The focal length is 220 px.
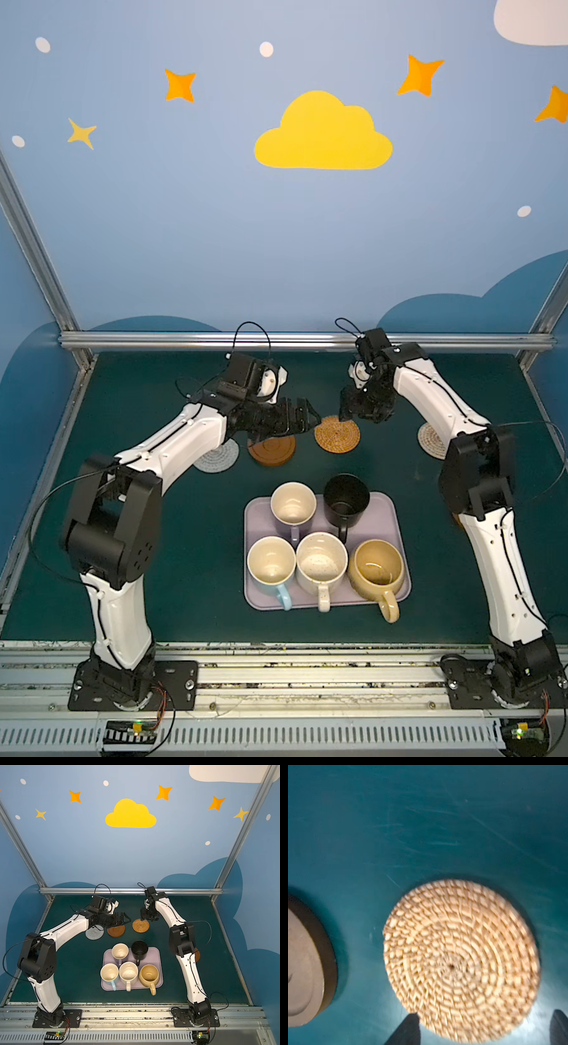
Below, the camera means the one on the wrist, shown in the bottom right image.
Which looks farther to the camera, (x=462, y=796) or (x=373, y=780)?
(x=373, y=780)

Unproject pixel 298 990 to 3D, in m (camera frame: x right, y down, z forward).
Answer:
(-0.102, 0.066, 0.216)

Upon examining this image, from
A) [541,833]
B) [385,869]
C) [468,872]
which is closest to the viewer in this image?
[541,833]

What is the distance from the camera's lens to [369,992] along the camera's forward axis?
0.193 meters

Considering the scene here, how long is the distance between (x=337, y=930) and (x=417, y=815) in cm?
10.7

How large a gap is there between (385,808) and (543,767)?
98 millimetres

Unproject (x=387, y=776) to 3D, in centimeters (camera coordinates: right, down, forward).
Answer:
(-2.3, -7.5, 14.4)

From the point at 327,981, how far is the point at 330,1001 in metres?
0.028

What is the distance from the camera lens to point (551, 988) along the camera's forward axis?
12.4 cm

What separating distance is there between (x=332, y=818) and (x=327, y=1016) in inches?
6.21

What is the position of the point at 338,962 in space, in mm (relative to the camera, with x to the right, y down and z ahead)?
(-68, 43, 201)

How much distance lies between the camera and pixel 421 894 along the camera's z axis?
149 mm

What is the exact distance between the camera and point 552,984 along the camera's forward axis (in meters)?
0.123

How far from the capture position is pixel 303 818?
18.3 centimetres

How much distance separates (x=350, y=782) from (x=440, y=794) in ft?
0.209

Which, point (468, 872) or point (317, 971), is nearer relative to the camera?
point (468, 872)

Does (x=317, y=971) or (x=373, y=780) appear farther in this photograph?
(x=317, y=971)

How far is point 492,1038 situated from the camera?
14.7cm

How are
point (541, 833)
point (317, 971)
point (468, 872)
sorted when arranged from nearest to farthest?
point (541, 833) < point (468, 872) < point (317, 971)

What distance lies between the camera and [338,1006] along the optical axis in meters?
0.213

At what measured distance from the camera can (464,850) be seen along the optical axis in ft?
0.430

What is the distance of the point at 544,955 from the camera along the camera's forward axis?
12.2cm

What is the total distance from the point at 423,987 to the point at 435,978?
1.3 cm
